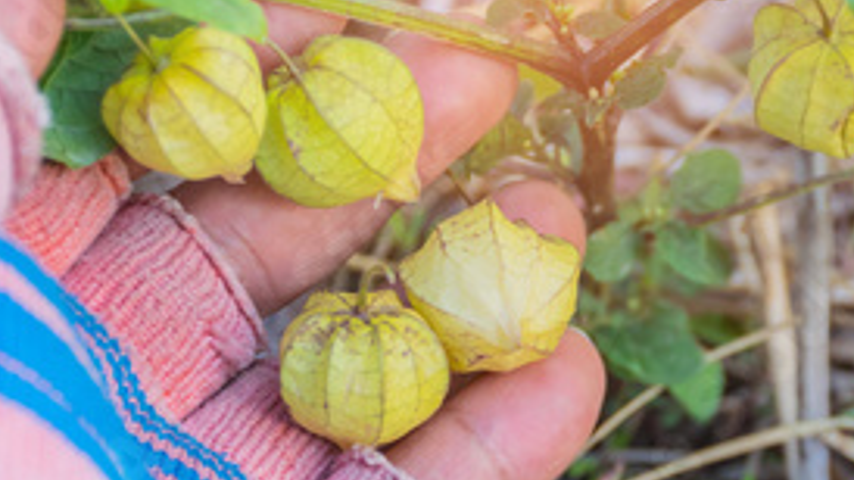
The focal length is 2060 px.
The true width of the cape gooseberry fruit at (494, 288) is 0.8 inches.
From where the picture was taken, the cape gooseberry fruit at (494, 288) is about 10.1 inches away.
